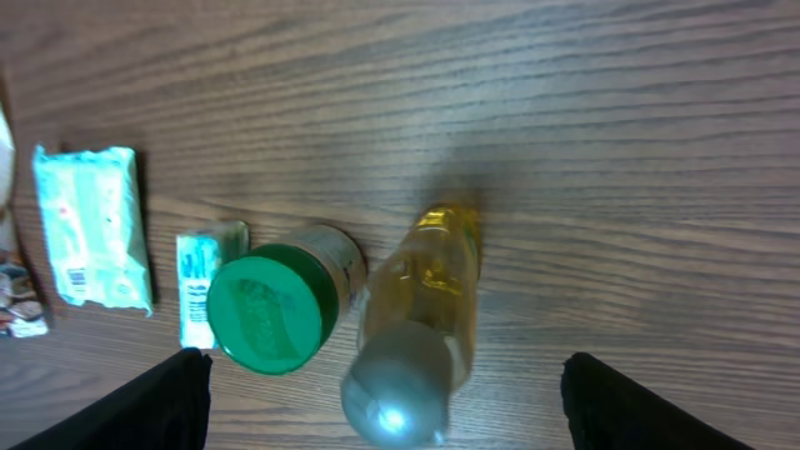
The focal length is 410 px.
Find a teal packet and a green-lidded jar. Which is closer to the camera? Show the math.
Teal packet: pixel (88, 189), depth ≈ 28.2 cm
Green-lidded jar: pixel (284, 291), depth ≈ 20.1 cm
Compare the depths: 20.1 < 28.2
Closer: green-lidded jar
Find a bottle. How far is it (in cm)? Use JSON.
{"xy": [413, 364], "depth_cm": 11.1}
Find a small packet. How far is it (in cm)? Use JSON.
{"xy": [209, 245], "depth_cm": 24.7}
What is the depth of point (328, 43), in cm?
25.5
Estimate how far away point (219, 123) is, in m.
0.281
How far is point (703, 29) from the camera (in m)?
0.213
